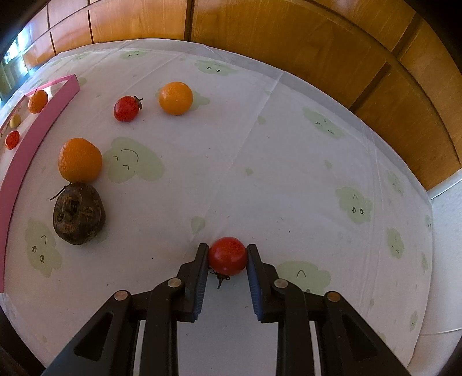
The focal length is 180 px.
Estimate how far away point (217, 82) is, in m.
0.193
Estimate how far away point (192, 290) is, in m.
0.073
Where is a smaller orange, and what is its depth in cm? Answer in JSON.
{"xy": [175, 98], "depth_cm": 14.3}
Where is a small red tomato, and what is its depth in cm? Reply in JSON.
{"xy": [227, 256], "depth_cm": 10.4}
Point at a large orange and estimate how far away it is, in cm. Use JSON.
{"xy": [80, 159], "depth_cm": 9.6}
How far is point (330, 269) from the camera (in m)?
0.133
